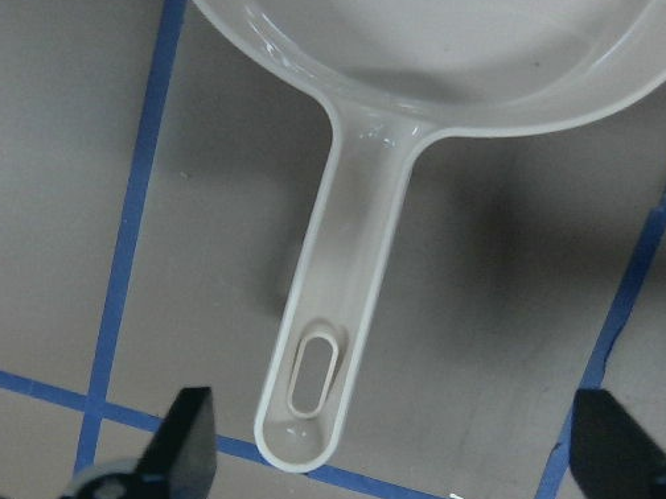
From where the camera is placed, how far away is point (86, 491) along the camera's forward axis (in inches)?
3.91

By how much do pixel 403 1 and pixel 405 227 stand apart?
9.8 cm

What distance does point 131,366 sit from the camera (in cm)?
30.2

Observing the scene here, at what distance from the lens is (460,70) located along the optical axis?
267mm

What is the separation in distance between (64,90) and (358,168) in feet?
0.479

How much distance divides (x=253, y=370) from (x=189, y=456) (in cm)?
18.2

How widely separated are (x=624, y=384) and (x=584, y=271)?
0.059 m

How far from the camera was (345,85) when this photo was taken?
267 millimetres

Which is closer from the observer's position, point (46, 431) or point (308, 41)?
point (308, 41)

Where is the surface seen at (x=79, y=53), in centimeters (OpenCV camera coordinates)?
(-11.8, -9.1, 29.1)

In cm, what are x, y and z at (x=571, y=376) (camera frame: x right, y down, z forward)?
(11.4, 6.1, 28.8)

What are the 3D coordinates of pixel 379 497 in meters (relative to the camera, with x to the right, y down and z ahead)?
(0.023, 0.123, 0.299)

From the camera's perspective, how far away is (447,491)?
296mm

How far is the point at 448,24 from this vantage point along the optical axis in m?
0.264

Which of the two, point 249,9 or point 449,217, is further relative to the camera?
point 449,217

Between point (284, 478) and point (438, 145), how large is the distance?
0.585 ft

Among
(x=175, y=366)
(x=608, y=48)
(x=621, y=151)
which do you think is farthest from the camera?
(x=175, y=366)

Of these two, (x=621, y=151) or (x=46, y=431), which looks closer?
(x=621, y=151)

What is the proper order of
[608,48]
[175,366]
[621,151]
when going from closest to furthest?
[608,48]
[621,151]
[175,366]

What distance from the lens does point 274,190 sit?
0.289 metres

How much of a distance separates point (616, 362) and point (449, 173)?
0.120 metres

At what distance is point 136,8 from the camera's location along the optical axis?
0.287 metres

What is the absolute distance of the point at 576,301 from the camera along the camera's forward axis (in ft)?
0.935
